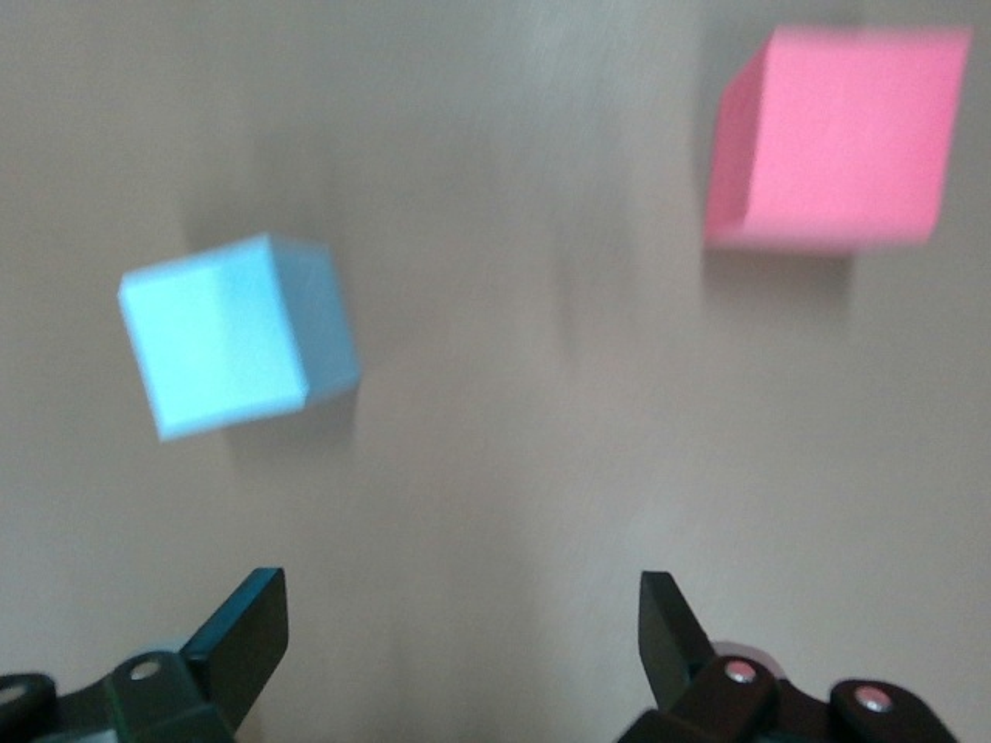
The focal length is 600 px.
Prompt: Along the approach direction, how far is the small matte pink cube at 833,127 past the fingertips?
Response: 41 millimetres

Prompt: For pointing straight at the small matte pink cube at 833,127, is the needed shift up or down in the camera frame?
Response: up

Prompt: tool tip to the block at 239,332, in tool frame
Response: left: 85 millimetres, up: 74 millimetres and forward: 60 millimetres

Prompt: For alignment with the small matte pink cube at 833,127, is a left correction of the hand required? (Y/N)
Response: N

